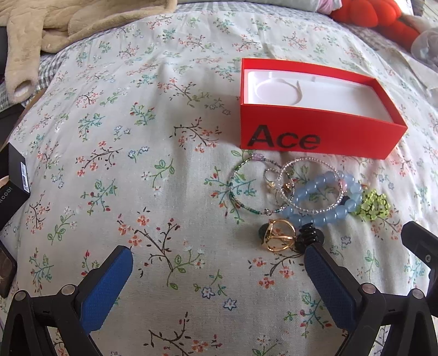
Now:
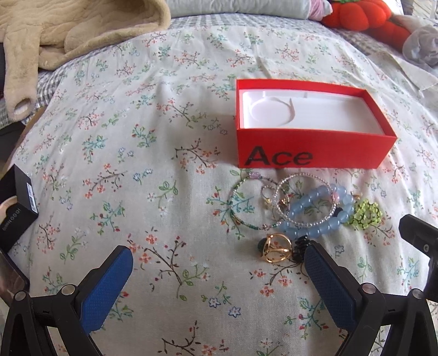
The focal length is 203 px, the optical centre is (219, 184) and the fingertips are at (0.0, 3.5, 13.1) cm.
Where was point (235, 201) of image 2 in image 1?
[235, 183]
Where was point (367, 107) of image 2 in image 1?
[376, 96]
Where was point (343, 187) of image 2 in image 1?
[351, 176]
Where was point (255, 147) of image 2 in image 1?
[260, 125]
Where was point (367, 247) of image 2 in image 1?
[374, 240]
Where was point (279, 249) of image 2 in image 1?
[282, 236]
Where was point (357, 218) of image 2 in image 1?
[365, 209]
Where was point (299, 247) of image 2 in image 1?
[303, 236]
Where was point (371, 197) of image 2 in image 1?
[379, 188]
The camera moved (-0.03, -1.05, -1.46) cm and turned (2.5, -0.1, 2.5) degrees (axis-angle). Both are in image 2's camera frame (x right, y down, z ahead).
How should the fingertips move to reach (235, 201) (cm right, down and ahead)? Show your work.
In image 1: (235, 183)
Lens distortion: small
Without the rotation = (235, 183) rotated by (-2.5, 0.1, -2.5) degrees = (236, 191)
Parallax in y = 191 - 201 = -10 px
Pixels from centre = 191 - 184 = 7 px
Depth = (focal length * move down - pixels from centre * move ahead) / parallax = (203 * (-1.05) - 7 * (-1.46)) / (-10) = (-213.15 - (-10.22)) / (-10) = -202.93 / (-10) = 20.3 cm
Right of the camera = (x - centre x) * depth / focal length = (235 - 219) * 20.3 / 203 = 1.6 cm
Down from the camera = (y - centre y) * depth / focal length = (201 - 184) * 20.3 / 203 = 1.7 cm
From the fingertips = (right, down, depth) - fingertips = (1.6, 1.7, 20.3) - (0.0, 3.5, 13.1) = (1.6, -1.8, 7.2) cm
If I closed now, would that point be between the fingertips? no
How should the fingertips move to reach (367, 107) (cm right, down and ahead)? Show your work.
In image 1: (376, 96)
Lens distortion: too large to triangulate
Depth ~ 19.4 cm
Right of the camera ~ 19.0 cm
Down from the camera ~ -10.0 cm
From the fingertips = (right, down, depth) - fingertips = (19.0, -10.0, 19.4) - (0.0, 3.5, 13.1) = (19.0, -13.5, 6.3) cm
If I closed now, would that point be between the fingertips? no
